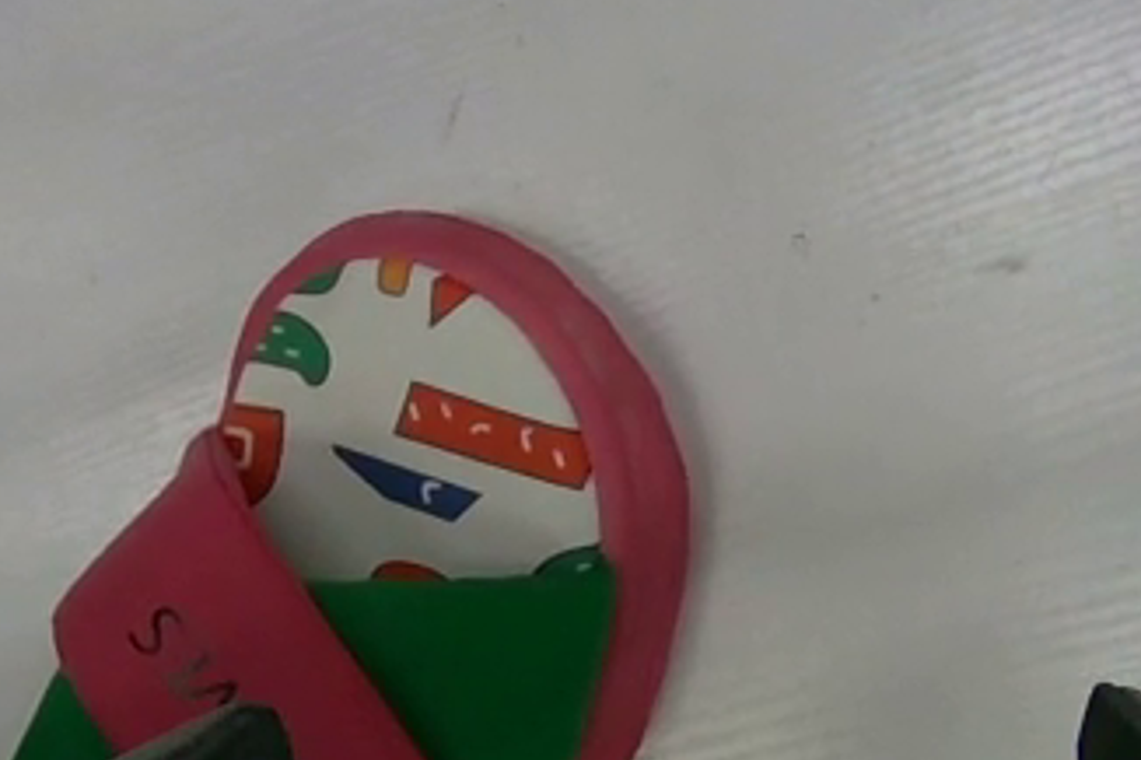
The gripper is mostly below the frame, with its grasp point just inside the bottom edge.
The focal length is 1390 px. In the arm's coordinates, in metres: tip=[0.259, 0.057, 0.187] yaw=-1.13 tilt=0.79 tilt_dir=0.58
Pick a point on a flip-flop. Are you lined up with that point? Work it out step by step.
Flip-flop: at (421, 541)
Going straight down, the gripper lands at: (813, 563)
Gap right in the picture ~ -0.077 m
Gap up in the picture ~ 0.009 m
Picture right, in the arm's axes = (cos(yaw), sin(yaw)) = (cos(-1.13), sin(-1.13)) = (0.427, -0.904)
Picture up, in the arm's axes = (-sin(yaw), cos(yaw)) = (0.904, 0.427)
Move = gap right * picture right + gap up * picture up = -0.077 * (0.427, -0.904) + 0.009 * (0.904, 0.427) = (-0.025, 0.073) m
Goal = tip + move = (0.259, 0.057) + (-0.025, 0.073) = (0.234, 0.130) m
Distance to move = sqrt((-0.025)**2 + 0.073**2) = 0.077 m
Lined up (within 0.02 m)? 0.077 >= 0.02, so no
